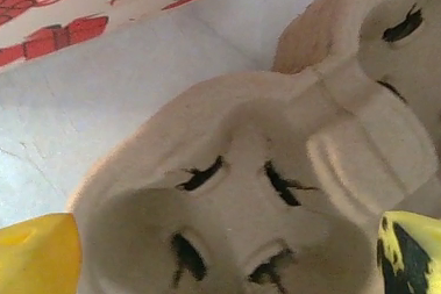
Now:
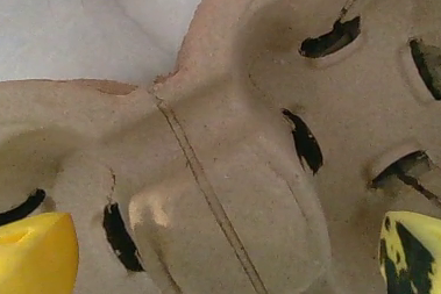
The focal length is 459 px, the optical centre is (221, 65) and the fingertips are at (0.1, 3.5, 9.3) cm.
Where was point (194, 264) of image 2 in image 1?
[356, 172]
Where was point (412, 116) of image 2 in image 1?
out of view
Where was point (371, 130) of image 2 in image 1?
out of view
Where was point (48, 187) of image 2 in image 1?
[225, 153]
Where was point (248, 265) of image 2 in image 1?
[391, 169]
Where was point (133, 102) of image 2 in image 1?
[304, 77]
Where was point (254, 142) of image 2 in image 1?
[379, 93]
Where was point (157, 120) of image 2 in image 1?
[316, 88]
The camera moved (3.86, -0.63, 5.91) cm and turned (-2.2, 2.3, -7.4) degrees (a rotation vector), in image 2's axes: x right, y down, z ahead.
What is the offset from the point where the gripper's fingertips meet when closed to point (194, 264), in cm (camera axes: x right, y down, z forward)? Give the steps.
Match in image 1: (356, 172)
Lens distortion: small
Without the rotation = (356, 172) rotated by (2.2, -2.3, 7.4) degrees = (322, 168)
Shift in x = 322 - 194 = 128 px
Pixels from centre = 322 - 221 = 101 px
Depth = (focal length * move right - pixels from centre * move ahead) / shift = (459 * 3.86 - 101 * 5.91) / 128 = (1771.74 - 596.91) / 128 = 1174.83 / 128 = 9.2 cm
Right of the camera = (x - centre x) * depth / focal length = (194 - 221) * 9.2 / 459 = -0.5 cm
Down from the camera = (y - centre y) * depth / focal length = (264 - 65) * 9.2 / 459 = 4.0 cm
Offset = (right, down, depth) - fingertips = (-0.5, 4.0, 9.2) - (0.1, 3.5, 9.3) = (-0.6, 0.5, -0.1) cm
Between the fingers? yes
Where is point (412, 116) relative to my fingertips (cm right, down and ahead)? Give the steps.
Match in image 1: out of view, so can't triangulate
Depth: about 14.1 cm
Right of the camera = (x - centre x) * depth / focal length = (412 - 221) * 14.1 / 459 = 5.9 cm
Down from the camera = (y - centre y) * depth / focal length = (116 - 65) * 14.1 / 459 = 1.6 cm
Offset = (right, down, depth) - fingertips = (5.9, 1.6, 14.1) - (0.1, 3.5, 9.3) = (5.8, -1.9, 4.8) cm
Between the fingers? no
